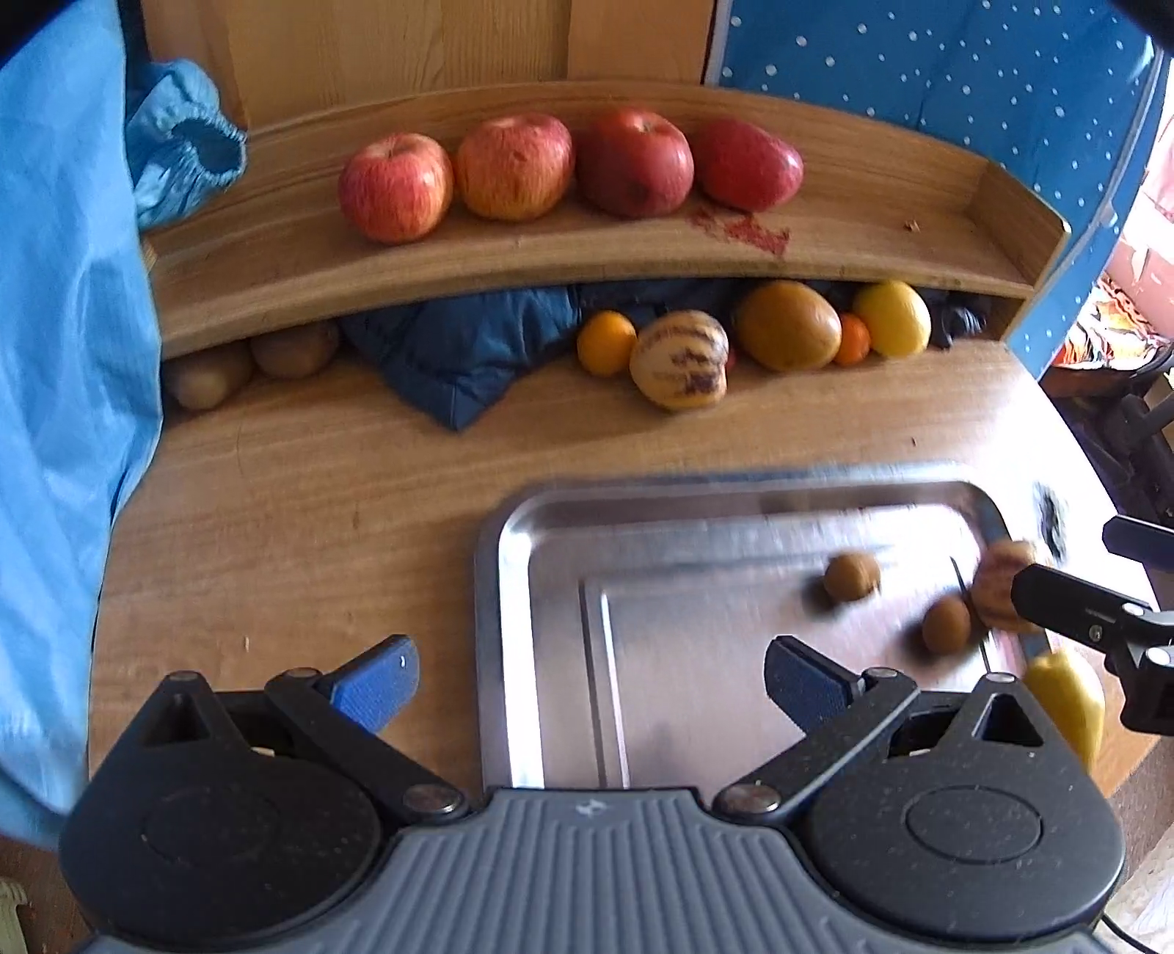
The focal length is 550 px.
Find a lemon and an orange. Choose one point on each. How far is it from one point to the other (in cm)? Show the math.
Lemon: at (894, 312), depth ~ 30.6 cm
Orange: at (605, 343), depth ~ 28.7 cm
Gap across the image ~ 19.8 cm
Depth gap = 30.6 - 28.7 = 1.9 cm
Straight-line distance = sqrt(gap across the image**2 + depth gap**2) = sqrt(19.8**2 + 1.9**2) = 19.9 cm
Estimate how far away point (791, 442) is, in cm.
29.3
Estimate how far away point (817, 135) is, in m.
0.300
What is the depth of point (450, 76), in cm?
24.9
